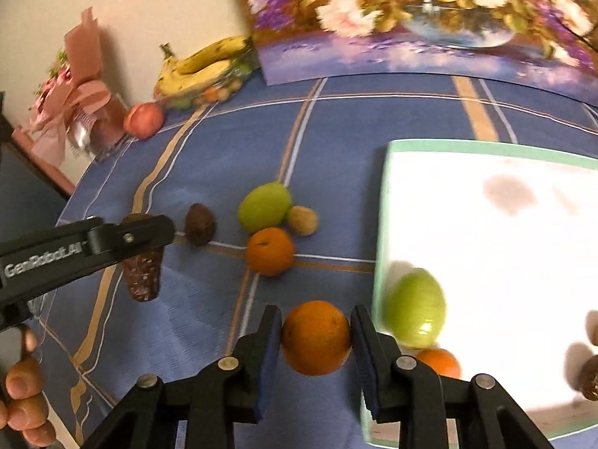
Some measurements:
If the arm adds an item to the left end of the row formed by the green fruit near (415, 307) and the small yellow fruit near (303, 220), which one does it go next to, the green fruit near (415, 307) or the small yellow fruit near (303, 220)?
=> the small yellow fruit
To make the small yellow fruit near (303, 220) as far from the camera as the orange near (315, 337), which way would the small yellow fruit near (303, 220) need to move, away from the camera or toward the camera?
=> toward the camera
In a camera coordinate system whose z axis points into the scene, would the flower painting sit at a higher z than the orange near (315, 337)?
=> yes
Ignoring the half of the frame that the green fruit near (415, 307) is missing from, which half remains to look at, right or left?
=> right
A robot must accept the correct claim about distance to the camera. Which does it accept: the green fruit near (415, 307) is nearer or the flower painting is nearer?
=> the green fruit is nearer
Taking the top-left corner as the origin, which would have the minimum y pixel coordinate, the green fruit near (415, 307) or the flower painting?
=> the flower painting
